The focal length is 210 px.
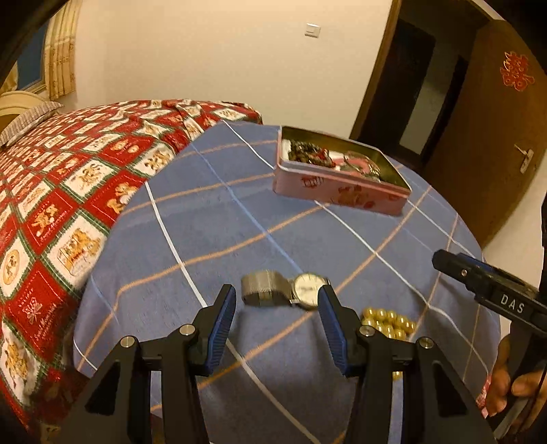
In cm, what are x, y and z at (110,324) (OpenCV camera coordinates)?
(-12.3, 6.7, 11.1)

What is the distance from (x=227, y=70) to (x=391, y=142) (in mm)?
2555

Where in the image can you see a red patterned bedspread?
(51,205)

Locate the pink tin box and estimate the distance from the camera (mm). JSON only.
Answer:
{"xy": [337, 191], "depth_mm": 253}

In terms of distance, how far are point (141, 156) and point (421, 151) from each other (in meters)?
3.584

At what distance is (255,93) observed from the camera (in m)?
1.204

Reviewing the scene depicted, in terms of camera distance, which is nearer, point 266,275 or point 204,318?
point 204,318

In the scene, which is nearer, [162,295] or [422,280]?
[162,295]

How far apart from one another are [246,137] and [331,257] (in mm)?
268

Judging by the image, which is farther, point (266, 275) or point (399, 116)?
point (399, 116)

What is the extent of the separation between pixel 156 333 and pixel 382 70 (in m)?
1.581

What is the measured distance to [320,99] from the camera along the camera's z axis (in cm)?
116.8

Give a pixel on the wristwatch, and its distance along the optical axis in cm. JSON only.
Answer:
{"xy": [285, 289], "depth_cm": 15.3}

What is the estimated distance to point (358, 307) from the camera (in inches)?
6.66

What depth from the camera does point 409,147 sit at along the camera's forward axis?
2.558m

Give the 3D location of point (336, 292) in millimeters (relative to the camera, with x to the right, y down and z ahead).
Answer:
(54, 51, 177)

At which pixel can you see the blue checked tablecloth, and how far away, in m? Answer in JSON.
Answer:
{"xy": [191, 219], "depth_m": 0.196}

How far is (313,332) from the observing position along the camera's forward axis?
0.147 m

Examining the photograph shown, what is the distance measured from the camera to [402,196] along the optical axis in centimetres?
25.1

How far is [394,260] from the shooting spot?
0.216 metres

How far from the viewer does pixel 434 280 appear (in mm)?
203

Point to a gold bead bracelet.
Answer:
[388, 323]
